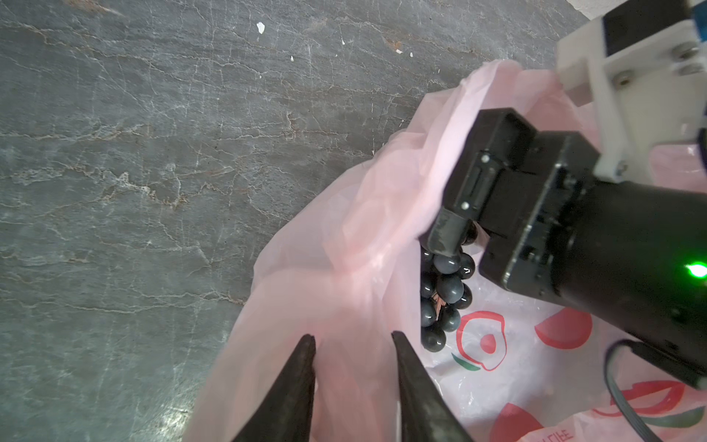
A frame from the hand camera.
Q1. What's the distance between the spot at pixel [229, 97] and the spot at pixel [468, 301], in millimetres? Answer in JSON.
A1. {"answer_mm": 227}

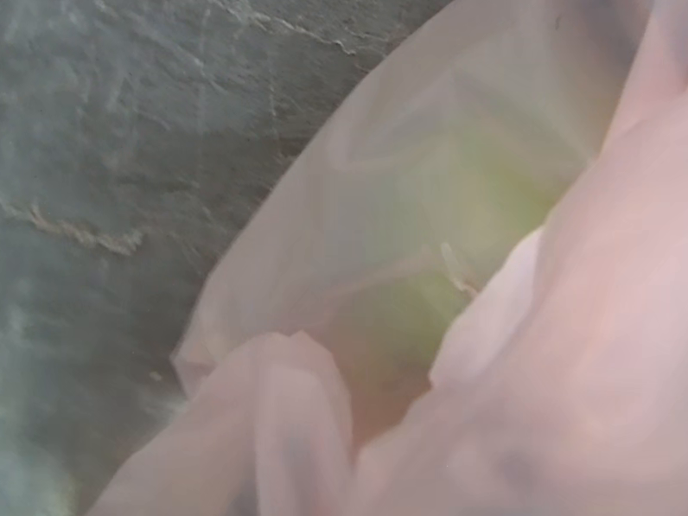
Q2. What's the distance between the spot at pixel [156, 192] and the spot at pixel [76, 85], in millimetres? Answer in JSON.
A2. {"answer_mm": 27}

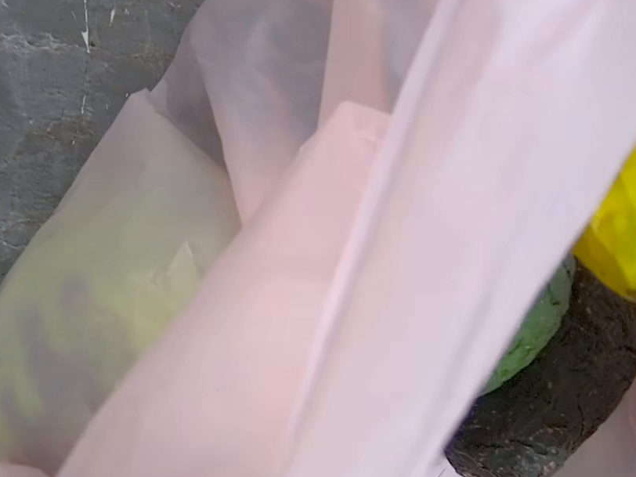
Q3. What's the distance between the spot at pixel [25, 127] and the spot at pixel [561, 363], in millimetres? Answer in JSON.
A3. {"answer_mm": 185}

